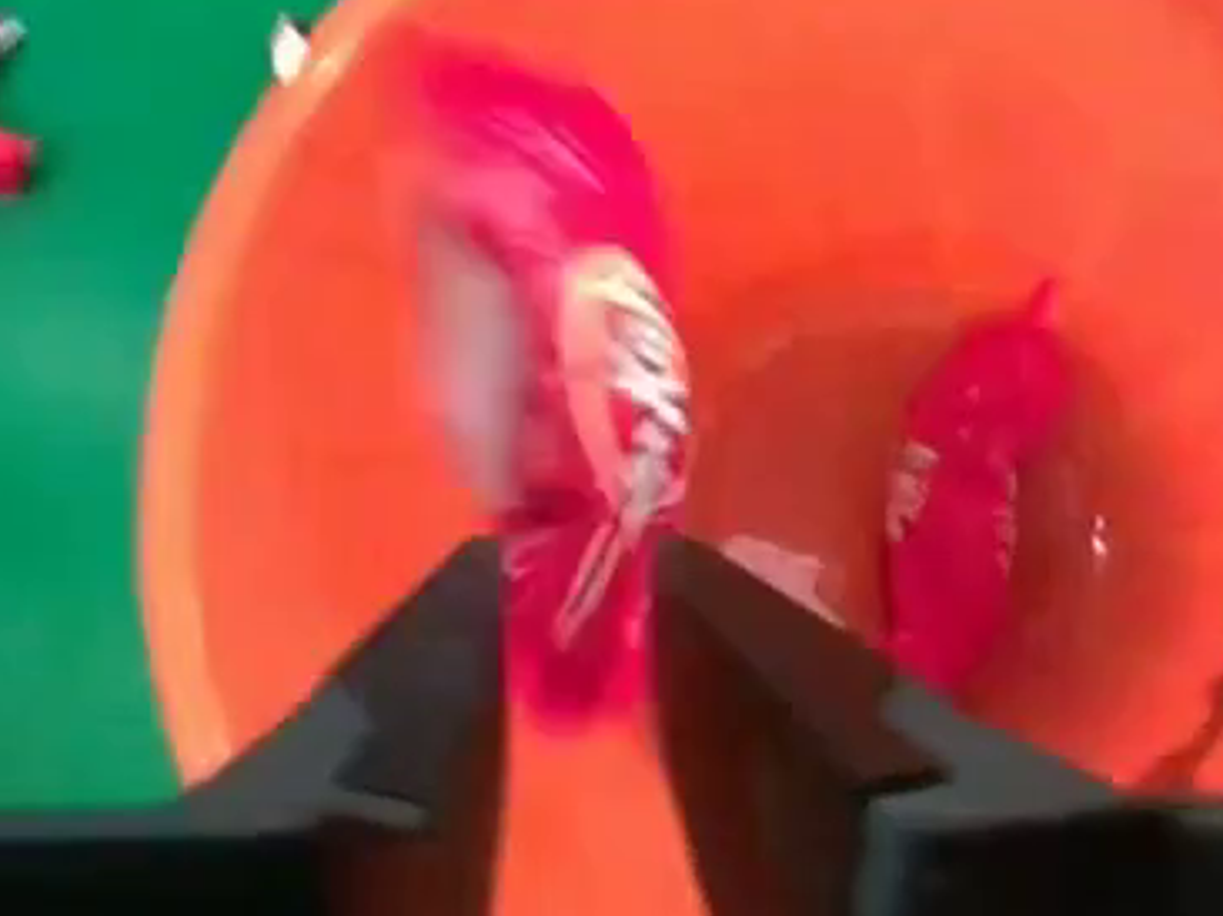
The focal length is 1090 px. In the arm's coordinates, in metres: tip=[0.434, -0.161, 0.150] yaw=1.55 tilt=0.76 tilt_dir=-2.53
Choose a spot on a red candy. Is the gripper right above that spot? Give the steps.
Red candy: at (559, 412)
Spot straight below the gripper: (618, 583)
Offset right in the picture ≈ -0.004 m
Offset up in the picture ≈ 0.018 m
Picture right, in the arm's axes = (cos(yaw), sin(yaw)) = (cos(1.55), sin(1.55)) = (0.021, 1.000)
Picture up, in the arm's axes = (-sin(yaw), cos(yaw)) = (-1.000, 0.021)
Move = offset right * picture right + offset up * picture up = -0.004 * (0.021, 1.000) + 0.018 * (-1.000, 0.021) = (-0.018, -0.004) m
Target = tip + move = (0.434, -0.161) + (-0.018, -0.004) = (0.416, -0.165) m
Length of the move = sqrt((-0.018)^2 + (-0.004)^2) = 0.018 m
Lined up (within 0.02 m)? 0.018 < 0.02, so yes
